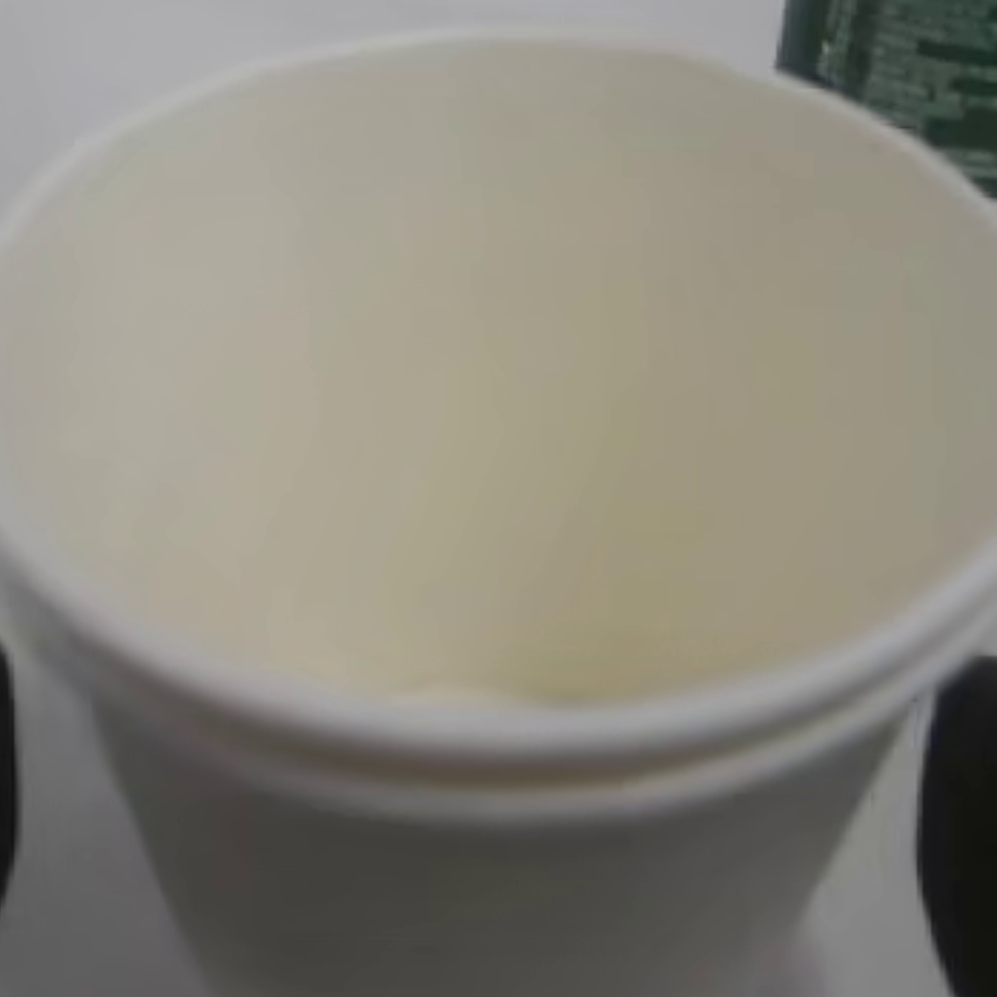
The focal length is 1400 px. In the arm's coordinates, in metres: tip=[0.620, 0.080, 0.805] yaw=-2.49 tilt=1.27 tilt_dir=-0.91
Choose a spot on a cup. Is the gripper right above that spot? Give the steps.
Cup: pixel (502, 413)
Spot straight below the gripper: (495, 947)
Offset right in the picture: about 0.002 m
Offset up in the picture: about 0.026 m
Picture right, in the arm's axes = (cos(yaw), sin(yaw)) = (cos(-2.49), sin(-2.49)) = (-0.795, -0.606)
Picture up, in the arm's axes = (-sin(yaw), cos(yaw)) = (0.606, -0.795)
Move = offset right * picture right + offset up * picture up = 0.002 * (-0.795, -0.606) + 0.026 * (0.606, -0.795) = (0.014, -0.022) m
New position = tip + move = (0.620, 0.080) + (0.014, -0.022) = (0.634, 0.058) m
Length of the move = sqrt(0.014^2 + (-0.022)^2) = 0.026 m
Lined up (within 0.02 m)? 0.026 >= 0.02, so no
